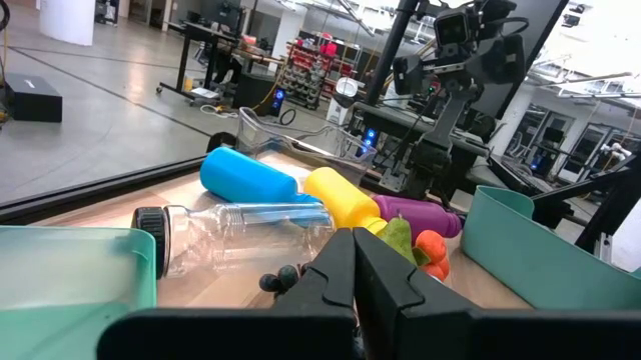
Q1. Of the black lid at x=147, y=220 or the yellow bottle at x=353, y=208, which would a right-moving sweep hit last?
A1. the yellow bottle

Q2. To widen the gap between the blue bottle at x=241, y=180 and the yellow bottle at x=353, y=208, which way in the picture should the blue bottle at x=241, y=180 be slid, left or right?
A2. left

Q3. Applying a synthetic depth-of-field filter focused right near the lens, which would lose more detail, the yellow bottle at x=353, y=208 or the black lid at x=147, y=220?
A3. the yellow bottle

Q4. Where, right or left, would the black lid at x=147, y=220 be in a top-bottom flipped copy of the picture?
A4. left

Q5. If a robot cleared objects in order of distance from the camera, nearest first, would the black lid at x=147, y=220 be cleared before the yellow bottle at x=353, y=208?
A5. yes

